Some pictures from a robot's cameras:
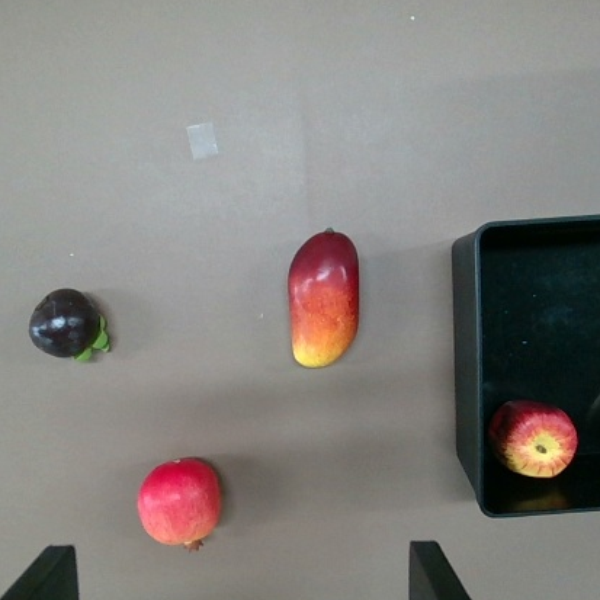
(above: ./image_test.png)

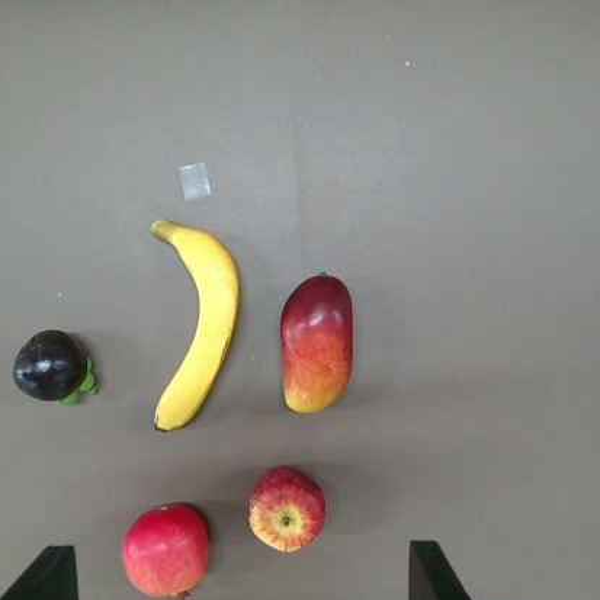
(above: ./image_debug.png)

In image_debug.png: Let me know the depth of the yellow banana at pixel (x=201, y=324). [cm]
approximately 49.3cm
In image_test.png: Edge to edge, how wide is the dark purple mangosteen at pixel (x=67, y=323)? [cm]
approximately 6.4cm
